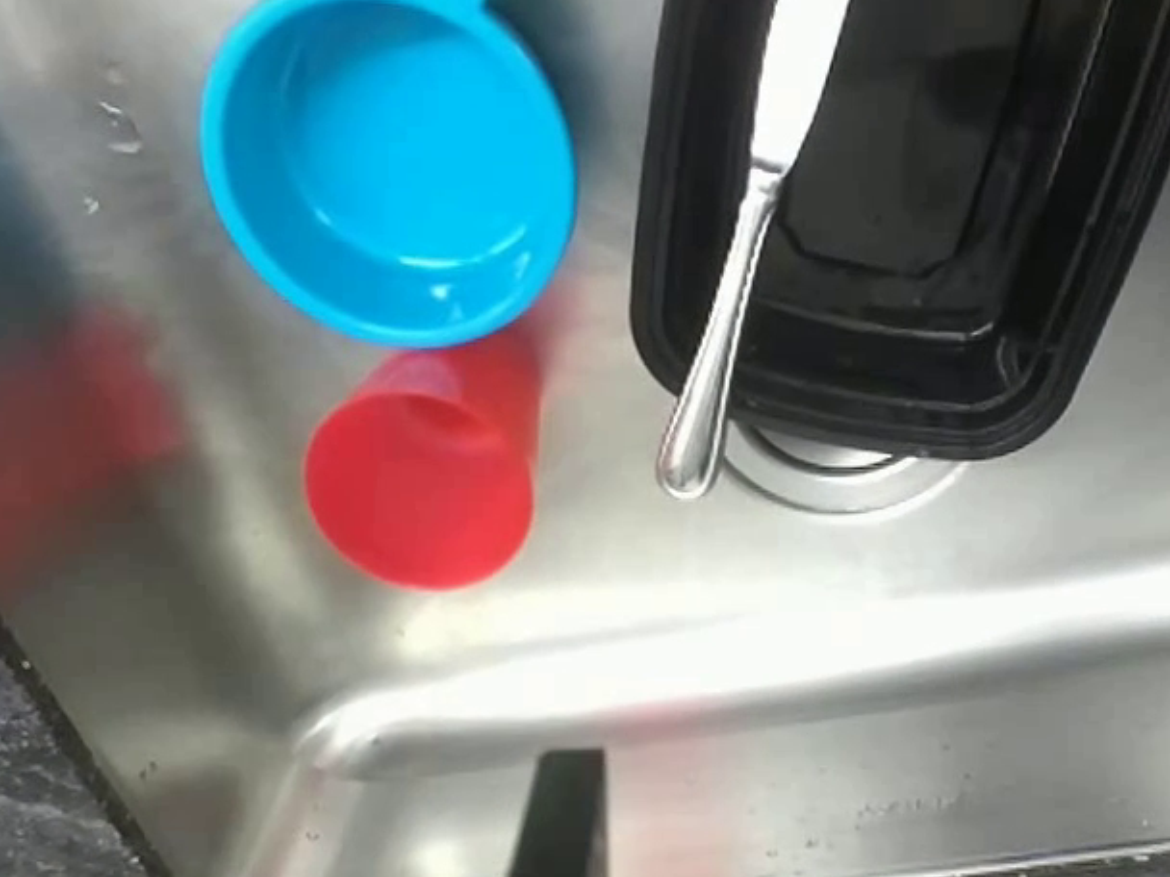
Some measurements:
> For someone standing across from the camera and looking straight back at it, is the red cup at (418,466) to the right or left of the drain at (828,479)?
right
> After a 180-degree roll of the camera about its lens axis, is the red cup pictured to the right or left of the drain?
right
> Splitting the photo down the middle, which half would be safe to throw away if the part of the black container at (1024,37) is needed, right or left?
left
